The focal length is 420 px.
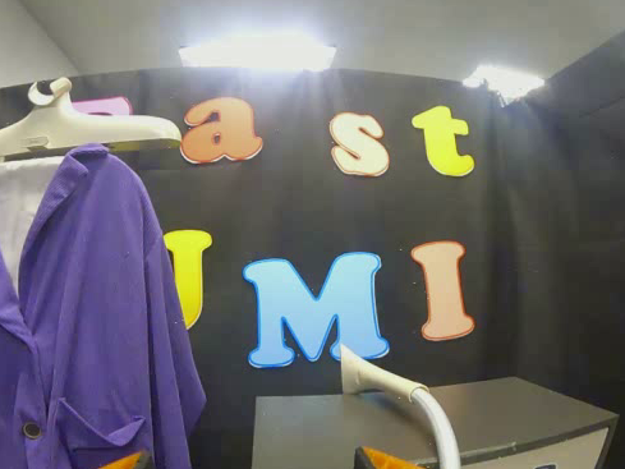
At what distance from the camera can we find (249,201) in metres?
1.05

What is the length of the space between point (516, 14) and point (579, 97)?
2.20 meters

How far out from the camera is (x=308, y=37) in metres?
3.06

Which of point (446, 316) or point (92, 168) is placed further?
point (446, 316)

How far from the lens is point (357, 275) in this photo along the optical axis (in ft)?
3.40

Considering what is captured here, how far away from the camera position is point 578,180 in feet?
3.38

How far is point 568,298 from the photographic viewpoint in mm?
1018

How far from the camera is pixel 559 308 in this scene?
1030mm

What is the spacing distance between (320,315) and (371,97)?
30.04 inches

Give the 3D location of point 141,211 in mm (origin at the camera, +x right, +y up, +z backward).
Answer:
(-193, 33, -449)

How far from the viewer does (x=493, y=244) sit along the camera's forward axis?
1142 mm

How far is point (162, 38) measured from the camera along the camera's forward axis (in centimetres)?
292.2

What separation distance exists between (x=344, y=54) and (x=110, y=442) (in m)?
3.61

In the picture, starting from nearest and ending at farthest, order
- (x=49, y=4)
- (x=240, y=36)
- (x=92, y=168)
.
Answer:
(x=92, y=168) < (x=49, y=4) < (x=240, y=36)

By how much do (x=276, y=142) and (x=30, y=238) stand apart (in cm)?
81.3

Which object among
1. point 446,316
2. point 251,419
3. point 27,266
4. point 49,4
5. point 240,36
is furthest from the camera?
point 240,36

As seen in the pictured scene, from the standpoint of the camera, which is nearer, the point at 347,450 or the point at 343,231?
the point at 347,450

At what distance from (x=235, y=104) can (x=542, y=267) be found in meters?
1.02

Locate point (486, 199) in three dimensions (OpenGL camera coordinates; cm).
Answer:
(52.0, 12.7, -117.8)

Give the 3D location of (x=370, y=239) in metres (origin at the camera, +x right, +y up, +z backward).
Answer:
(0.149, -0.013, -1.074)

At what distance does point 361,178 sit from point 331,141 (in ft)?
0.48

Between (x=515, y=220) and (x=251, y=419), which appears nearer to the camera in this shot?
(x=251, y=419)

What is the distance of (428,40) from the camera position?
2998mm
